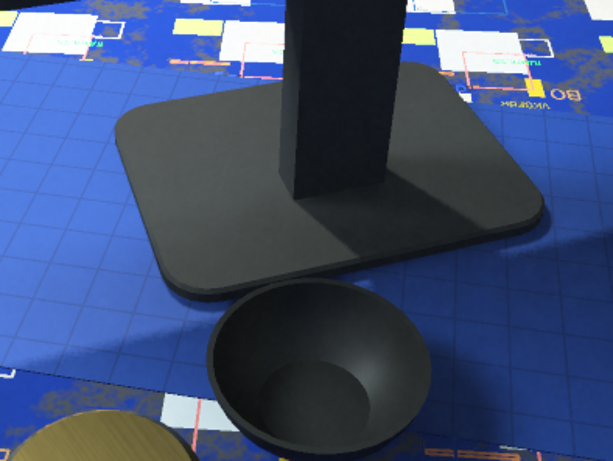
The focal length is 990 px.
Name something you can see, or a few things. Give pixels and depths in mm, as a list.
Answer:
- bowl [318,369]: 470 mm

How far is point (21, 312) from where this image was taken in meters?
0.49

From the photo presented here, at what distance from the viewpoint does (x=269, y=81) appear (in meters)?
0.65

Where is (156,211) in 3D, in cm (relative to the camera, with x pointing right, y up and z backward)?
(-8.2, 1.1, -53.7)

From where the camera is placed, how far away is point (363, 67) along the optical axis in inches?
19.85

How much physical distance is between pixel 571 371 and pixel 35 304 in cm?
26.5

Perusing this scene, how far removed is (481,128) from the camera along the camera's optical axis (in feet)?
1.99

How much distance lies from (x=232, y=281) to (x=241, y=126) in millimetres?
131

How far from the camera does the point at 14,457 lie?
1.277 feet

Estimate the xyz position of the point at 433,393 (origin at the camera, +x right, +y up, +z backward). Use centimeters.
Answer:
(5.9, -7.5, -46.9)

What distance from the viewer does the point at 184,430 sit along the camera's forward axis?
44.6 cm

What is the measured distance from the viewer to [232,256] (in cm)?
51.4

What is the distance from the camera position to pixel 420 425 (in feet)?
1.49
